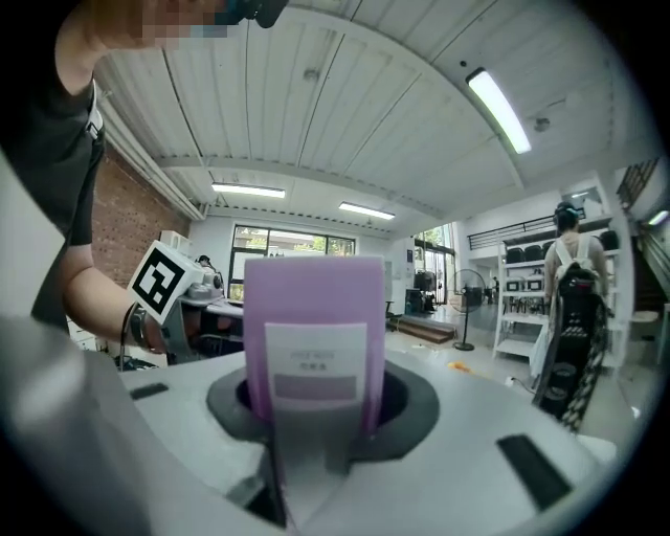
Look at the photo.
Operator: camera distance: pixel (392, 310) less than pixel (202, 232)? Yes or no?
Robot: No
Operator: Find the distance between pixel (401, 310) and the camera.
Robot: Approx. 4.33 m
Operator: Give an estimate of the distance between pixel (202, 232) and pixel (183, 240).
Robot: Approx. 0.81 m
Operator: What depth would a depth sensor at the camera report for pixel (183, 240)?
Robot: Approx. 2.61 m
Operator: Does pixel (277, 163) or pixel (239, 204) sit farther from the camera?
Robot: Pixel (239, 204)
